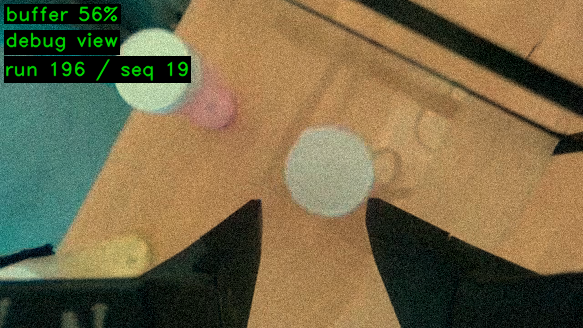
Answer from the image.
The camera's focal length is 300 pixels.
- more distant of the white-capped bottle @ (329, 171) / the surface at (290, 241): surface at (290, 241)
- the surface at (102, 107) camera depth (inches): 46
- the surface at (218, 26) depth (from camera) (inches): 6
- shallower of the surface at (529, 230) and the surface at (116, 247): surface at (116, 247)
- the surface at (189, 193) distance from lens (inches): 6
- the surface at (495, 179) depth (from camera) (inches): 5
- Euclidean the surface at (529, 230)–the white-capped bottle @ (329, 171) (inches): 11
